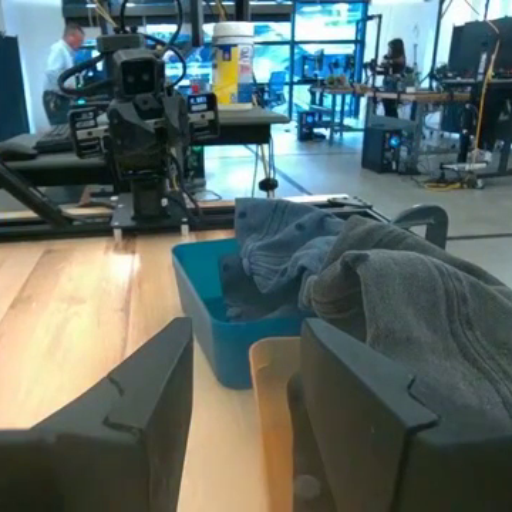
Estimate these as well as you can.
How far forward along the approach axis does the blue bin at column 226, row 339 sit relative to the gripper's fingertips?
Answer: ~216 millimetres.
